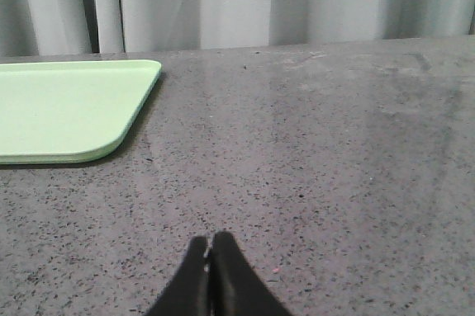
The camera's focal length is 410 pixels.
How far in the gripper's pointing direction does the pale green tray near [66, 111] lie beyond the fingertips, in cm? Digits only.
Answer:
31.1
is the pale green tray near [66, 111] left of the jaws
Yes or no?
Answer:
Yes
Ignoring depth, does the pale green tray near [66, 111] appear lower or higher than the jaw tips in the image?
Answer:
Higher
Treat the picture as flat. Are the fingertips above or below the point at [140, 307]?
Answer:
Above
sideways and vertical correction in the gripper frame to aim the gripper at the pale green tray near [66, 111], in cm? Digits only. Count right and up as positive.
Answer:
[-15.2, -3.6]
